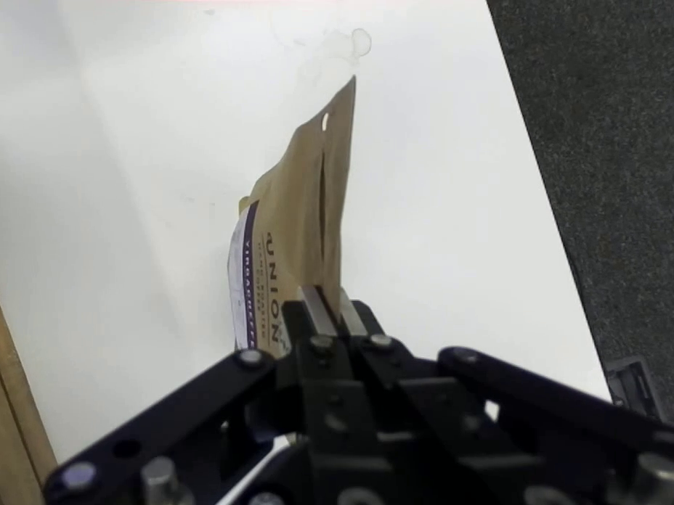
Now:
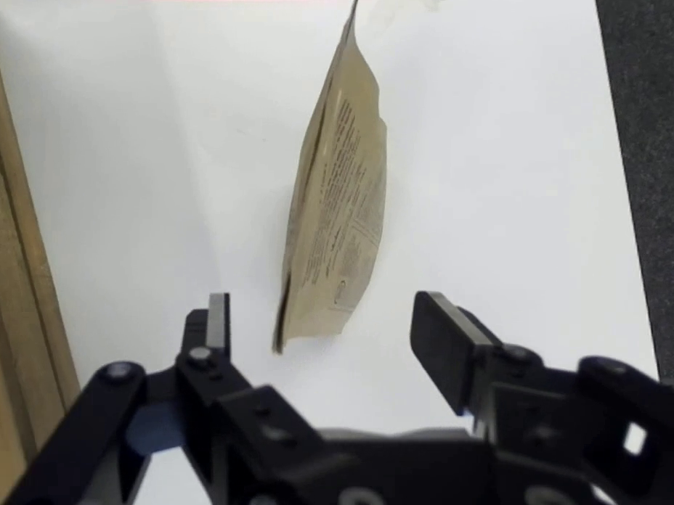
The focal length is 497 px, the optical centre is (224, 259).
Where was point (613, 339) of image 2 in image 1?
[561, 353]
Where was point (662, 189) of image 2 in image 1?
[602, 177]
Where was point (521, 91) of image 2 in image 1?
[446, 132]
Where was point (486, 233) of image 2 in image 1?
[432, 268]
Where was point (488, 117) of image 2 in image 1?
[419, 160]
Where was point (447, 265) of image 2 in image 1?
[400, 303]
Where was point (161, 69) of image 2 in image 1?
[106, 147]
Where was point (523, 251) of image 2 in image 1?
[468, 281]
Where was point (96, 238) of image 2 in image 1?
[61, 317]
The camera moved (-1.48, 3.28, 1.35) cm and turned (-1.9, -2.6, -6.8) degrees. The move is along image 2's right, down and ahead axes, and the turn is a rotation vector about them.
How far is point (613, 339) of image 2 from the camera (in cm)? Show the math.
Same point in image 1: (561, 353)
Lens distortion: small
Without the rotation = (561, 353) rotated by (1.9, 2.6, 6.8) degrees = (579, 380)
Parallax in y = 380 - 339 = 41 px
Pixels from centre = 380 - 259 = 121 px
Depth = (focal length · move down - pixels from centre · move ahead) / parallax = (497 · 3.28 - 121 · 1.35) / 41 = (1630.16 - 163.35) / 41 = 1466.81 / 41 = 35.8 cm
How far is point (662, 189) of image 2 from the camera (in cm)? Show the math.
Same point in image 1: (602, 177)
Lens distortion: small
Without the rotation = (602, 177) rotated by (1.9, 2.6, 6.8) degrees = (649, 205)
Parallax in y = 205 - 189 = 16 px
Pixels from centre = 205 - 259 = -54 px
Depth = (focal length · move down - pixels from centre · move ahead) / parallax = (497 · 3.28 - (-54) · 1.35) / 16 = (1630.16 - (-72.9)) / 16 = 1703.06 / 16 = 106.4 cm
